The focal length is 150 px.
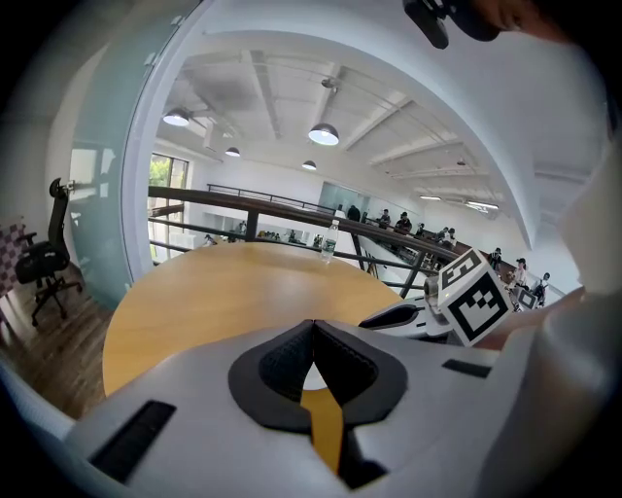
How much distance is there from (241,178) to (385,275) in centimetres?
723.3

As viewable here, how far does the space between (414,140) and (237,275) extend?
5.779m

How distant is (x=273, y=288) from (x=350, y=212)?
700.3 centimetres

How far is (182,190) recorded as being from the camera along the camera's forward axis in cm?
71.6

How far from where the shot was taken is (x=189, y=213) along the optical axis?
15.854ft

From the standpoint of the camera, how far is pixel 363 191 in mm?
6749

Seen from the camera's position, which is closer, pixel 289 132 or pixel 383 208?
pixel 289 132

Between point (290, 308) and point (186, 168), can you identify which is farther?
point (186, 168)

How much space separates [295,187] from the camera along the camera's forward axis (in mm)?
6487

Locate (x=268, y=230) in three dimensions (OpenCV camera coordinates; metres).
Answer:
(-1.926, -0.797, 6.343)

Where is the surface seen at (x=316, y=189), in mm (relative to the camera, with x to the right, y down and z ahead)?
(203, -2762, 6600)

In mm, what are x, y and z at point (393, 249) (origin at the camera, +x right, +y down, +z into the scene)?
(3061, 60, 5126)

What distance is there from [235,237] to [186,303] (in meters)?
0.612

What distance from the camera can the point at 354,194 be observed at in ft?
22.508

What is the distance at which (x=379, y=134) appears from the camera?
394.7 cm

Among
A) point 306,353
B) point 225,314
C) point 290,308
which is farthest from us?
point 290,308

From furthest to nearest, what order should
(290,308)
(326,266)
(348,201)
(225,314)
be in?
(348,201)
(326,266)
(290,308)
(225,314)

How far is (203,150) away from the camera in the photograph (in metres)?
4.209

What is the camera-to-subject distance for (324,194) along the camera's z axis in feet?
22.177

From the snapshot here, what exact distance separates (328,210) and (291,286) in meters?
6.793

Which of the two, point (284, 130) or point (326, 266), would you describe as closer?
point (326, 266)

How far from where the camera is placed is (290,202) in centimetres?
668.3

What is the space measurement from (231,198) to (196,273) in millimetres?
521
